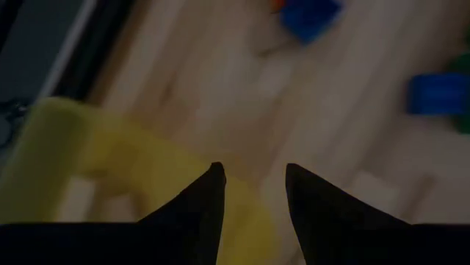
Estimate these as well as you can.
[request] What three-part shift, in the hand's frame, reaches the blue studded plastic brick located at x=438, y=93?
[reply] 5.8 inches right / 0.9 inches up / 3.5 inches forward
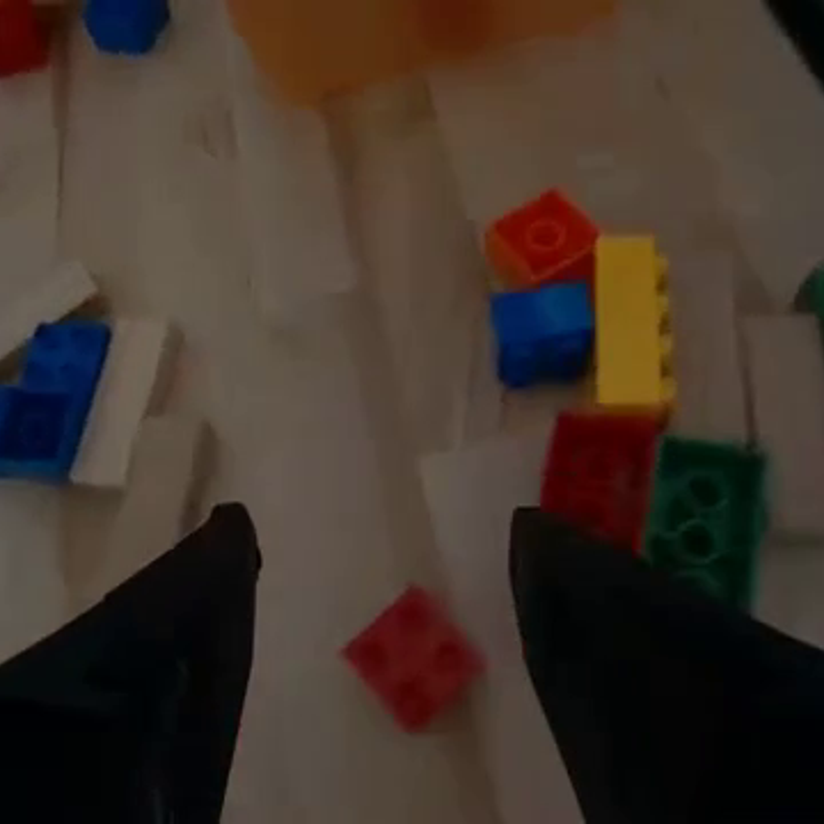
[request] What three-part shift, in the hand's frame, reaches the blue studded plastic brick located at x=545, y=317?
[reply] 2.5 inches right / 0.1 inches up / 5.9 inches forward
